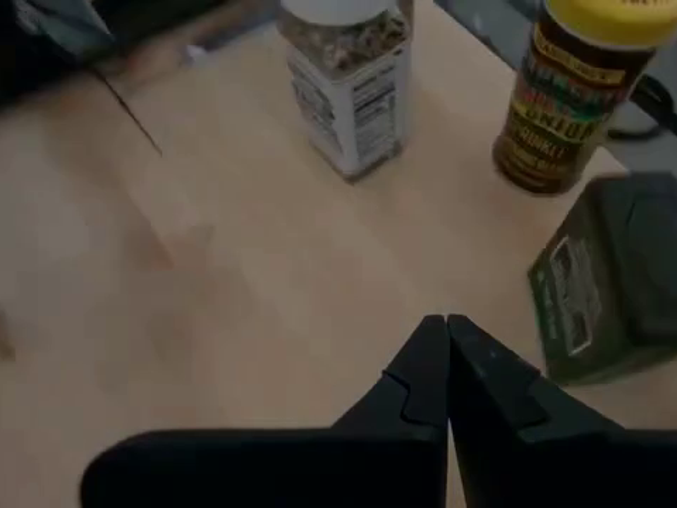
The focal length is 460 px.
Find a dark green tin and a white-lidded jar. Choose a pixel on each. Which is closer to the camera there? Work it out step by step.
Dark green tin: pixel (625, 275), depth ~ 13.1 cm
White-lidded jar: pixel (350, 78), depth ~ 17.4 cm
Comparison: 13.1 < 17.4
Closer: dark green tin
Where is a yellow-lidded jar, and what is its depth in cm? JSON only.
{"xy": [590, 85], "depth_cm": 16.8}
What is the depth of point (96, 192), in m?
0.409
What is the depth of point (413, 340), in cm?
8.9
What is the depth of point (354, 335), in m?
0.207
